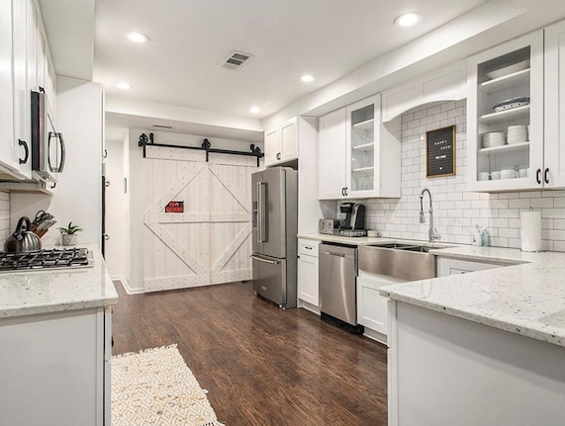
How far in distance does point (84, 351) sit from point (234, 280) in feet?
15.5

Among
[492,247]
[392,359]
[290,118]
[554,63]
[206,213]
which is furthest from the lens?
[206,213]

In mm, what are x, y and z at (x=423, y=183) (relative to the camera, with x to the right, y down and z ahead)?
(1402, -294, 3412)

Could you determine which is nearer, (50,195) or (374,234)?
(50,195)

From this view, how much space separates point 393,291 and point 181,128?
15.3 feet

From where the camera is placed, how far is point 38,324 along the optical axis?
1148mm

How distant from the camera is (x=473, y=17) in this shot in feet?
7.81

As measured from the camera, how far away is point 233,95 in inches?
169

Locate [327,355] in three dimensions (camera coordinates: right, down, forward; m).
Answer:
(0.37, 1.19, 2.88)

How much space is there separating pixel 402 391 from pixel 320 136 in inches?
141

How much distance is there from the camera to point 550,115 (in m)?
2.17

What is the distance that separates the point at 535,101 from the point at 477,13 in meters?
0.72

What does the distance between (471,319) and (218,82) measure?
3.60m

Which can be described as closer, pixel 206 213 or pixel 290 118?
pixel 290 118

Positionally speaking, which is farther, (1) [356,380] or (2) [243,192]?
(2) [243,192]

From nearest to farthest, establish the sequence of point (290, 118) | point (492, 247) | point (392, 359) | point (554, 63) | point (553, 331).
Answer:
point (553, 331) < point (392, 359) < point (554, 63) < point (492, 247) < point (290, 118)

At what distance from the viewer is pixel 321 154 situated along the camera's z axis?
172 inches

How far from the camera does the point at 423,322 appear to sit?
1141 millimetres

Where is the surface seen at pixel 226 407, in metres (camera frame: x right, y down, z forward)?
(-0.35, 1.21, 2.15)

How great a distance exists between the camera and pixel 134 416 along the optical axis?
6.74 ft

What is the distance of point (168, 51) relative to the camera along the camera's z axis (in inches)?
123

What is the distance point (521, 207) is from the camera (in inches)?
104

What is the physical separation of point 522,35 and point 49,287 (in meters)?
3.10
